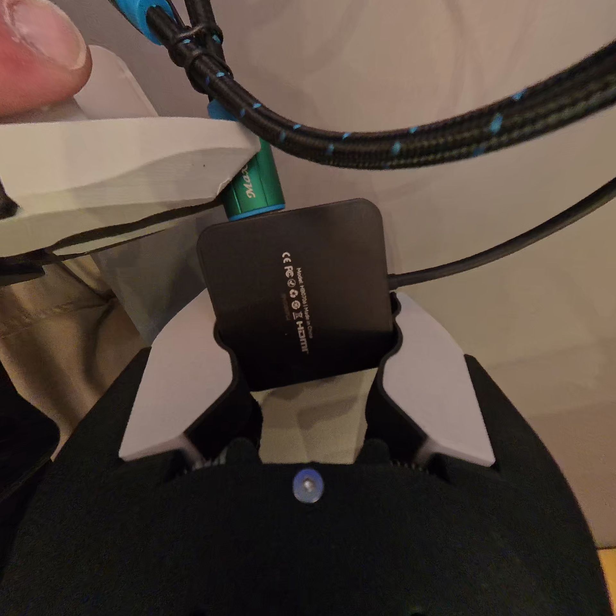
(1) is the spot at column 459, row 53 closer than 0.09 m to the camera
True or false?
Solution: false
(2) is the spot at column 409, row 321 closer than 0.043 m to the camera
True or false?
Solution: false
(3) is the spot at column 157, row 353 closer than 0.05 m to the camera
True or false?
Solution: false
